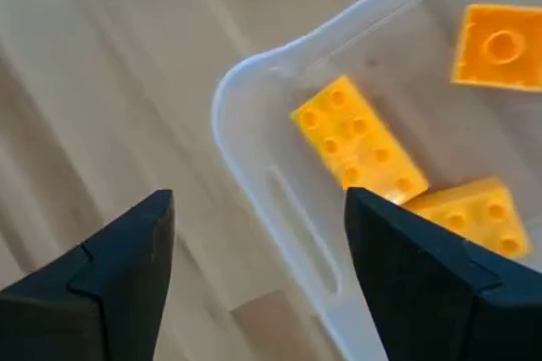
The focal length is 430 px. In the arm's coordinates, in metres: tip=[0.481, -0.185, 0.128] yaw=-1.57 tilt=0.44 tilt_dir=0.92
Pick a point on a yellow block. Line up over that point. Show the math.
Yellow block: pixel (473, 210)
Spot straight below the gripper: (318, 153)
Error right in the image ≈ 0.066 m
Error up in the image ≈ -0.022 m
Image right, in the arm's axes = (cos(yaw), sin(yaw)) = (cos(-1.57), sin(-1.57)) = (0.001, -1.000)
Image up, in the arm's axes = (-sin(yaw), cos(yaw)) = (1.000, 0.001)
Move = error right * image right + error up * image up = 0.066 * (0.001, -1.000) + (-0.022) * (1.000, 0.001) = (-0.022, -0.066) m
Target = tip + move = (0.481, -0.185) + (-0.022, -0.066) = (0.459, -0.251) m
Length of the move = sqrt((-0.022)^2 + (-0.066)^2) = 0.070 m
Lined up before moving (within 0.02 m)? 0.070 >= 0.02, so no
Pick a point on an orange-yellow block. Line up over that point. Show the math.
Orange-yellow block: pixel (367, 159)
Spot straight below the gripper: (318, 153)
Error right in the image ≈ 0.022 m
Error up in the image ≈ -0.002 m
Image right, in the arm's axes = (cos(yaw), sin(yaw)) = (cos(-1.57), sin(-1.57)) = (0.001, -1.000)
Image up, in the arm's axes = (-sin(yaw), cos(yaw)) = (1.000, 0.001)
Move = error right * image right + error up * image up = 0.022 * (0.001, -1.000) + (-0.002) * (1.000, 0.001) = (-0.002, -0.022) m
Target = tip + move = (0.481, -0.185) + (-0.002, -0.022) = (0.479, -0.207) m
Length of the move = sqrt((-0.002)^2 + (-0.022)^2) = 0.022 m
Lined up before moving (within 0.02 m)? 0.022 >= 0.02, so no
